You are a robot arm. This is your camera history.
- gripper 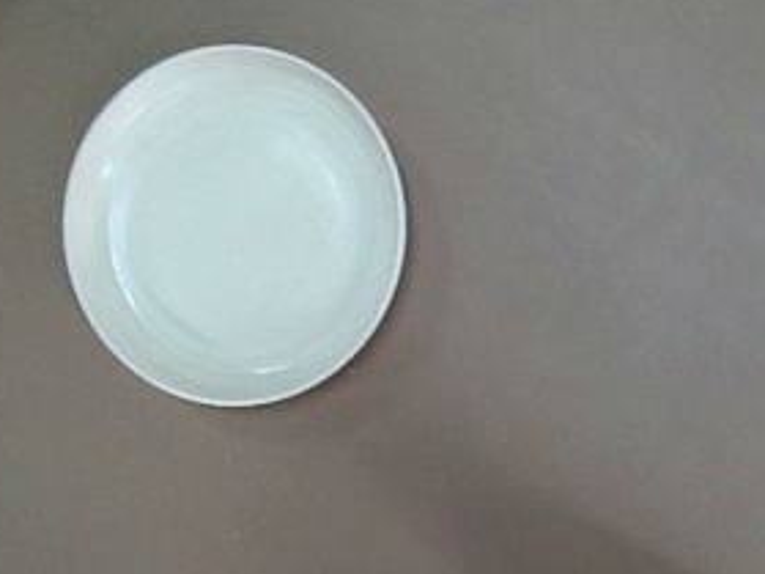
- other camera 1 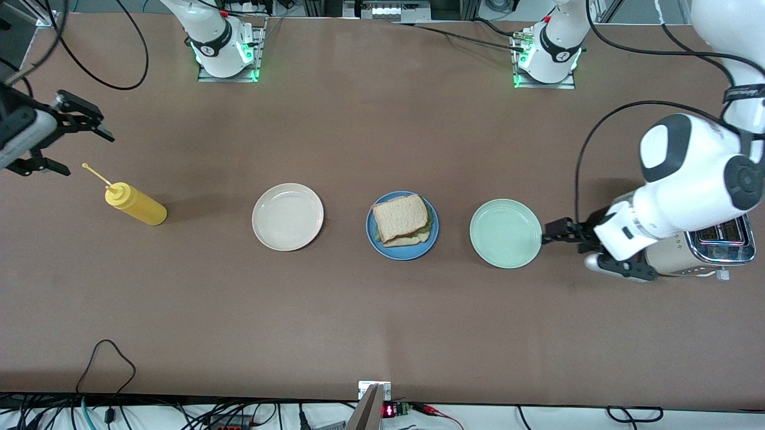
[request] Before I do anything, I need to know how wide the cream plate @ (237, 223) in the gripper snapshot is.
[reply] 19.9 cm
